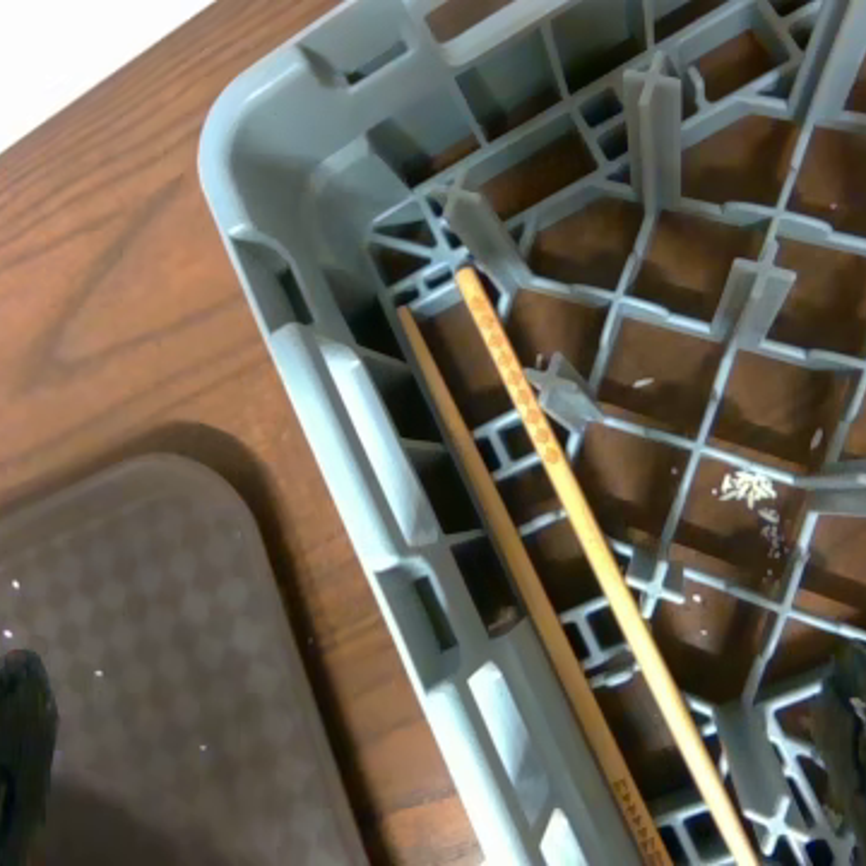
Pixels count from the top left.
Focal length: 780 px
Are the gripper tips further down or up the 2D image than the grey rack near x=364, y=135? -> The gripper tips are further down in the 2D image.
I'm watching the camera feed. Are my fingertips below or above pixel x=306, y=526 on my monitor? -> In the image, the fingertips are below pixel x=306, y=526.
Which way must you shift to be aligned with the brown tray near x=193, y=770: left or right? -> Left, as far as I can tell.
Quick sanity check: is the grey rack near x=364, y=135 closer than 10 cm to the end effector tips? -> nope
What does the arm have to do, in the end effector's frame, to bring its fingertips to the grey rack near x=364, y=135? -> You'd move 1.9 cm to the left, 5.4 cm up and 18.4 cm forward.
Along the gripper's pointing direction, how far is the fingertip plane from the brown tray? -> The brown tray is 14.8 cm ahead.
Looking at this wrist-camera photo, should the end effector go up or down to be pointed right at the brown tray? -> Down, toward the brown tray.
